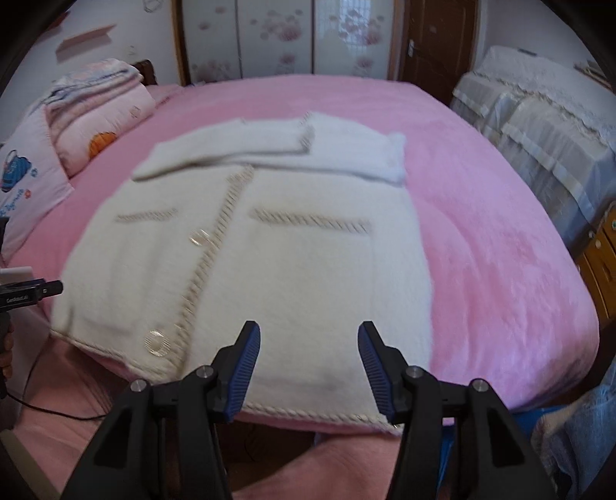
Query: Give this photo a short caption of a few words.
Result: White cardigan laid out on a pink bed
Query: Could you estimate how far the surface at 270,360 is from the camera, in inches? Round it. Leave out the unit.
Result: 7
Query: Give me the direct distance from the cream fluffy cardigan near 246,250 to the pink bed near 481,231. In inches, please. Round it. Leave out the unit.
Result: 13
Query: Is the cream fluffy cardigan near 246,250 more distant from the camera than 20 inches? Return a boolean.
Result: False
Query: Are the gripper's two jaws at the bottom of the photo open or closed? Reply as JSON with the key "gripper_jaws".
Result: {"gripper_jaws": "open"}
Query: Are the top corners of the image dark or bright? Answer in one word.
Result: Dark
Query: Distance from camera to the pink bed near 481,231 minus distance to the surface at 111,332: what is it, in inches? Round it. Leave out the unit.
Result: 4
